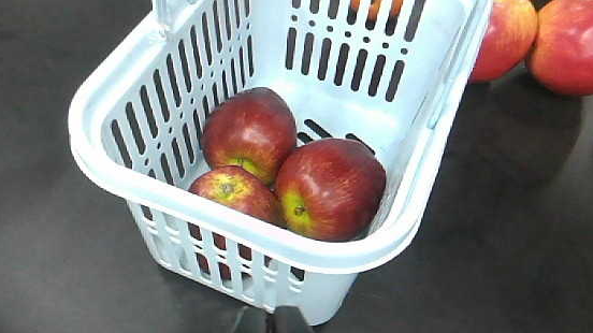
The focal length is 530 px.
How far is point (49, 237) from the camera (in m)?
0.415
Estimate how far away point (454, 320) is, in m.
0.396
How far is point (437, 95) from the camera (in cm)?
31.7
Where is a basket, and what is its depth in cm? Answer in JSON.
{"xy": [110, 145], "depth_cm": 29.9}
